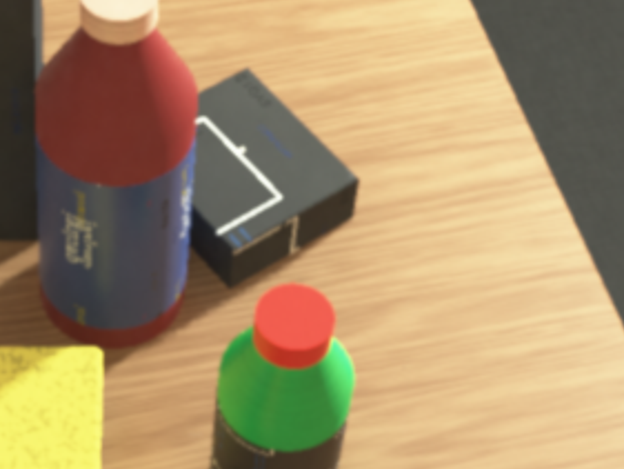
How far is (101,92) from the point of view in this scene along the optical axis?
0.767m

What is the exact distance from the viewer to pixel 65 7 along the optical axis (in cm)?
100.8

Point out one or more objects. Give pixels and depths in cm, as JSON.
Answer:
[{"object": "bottle", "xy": [280, 421], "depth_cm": 75.5}]

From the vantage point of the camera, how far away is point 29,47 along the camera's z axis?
812 millimetres

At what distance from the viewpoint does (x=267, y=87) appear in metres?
0.946

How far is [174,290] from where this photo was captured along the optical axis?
87.3cm

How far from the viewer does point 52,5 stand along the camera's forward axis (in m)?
1.008
